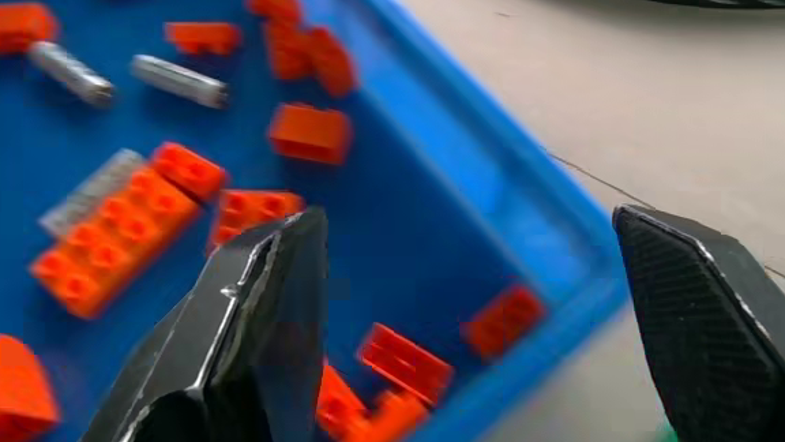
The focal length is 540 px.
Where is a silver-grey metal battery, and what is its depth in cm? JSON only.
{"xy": [162, 74], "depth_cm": 24.3}
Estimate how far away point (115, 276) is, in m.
0.201
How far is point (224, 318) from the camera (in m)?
0.062
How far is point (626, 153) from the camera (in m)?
0.231
